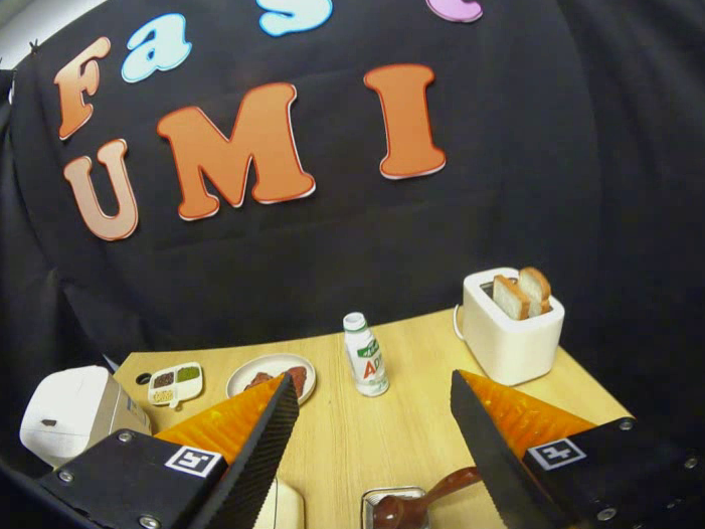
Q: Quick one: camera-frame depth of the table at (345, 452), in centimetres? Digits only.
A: 44.9
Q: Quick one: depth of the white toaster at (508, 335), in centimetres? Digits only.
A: 44.3
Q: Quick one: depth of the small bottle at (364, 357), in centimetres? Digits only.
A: 52.5
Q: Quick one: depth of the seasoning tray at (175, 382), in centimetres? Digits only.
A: 68.5
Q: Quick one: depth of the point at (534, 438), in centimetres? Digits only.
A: 8.0
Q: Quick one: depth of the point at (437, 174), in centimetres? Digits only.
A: 71.2
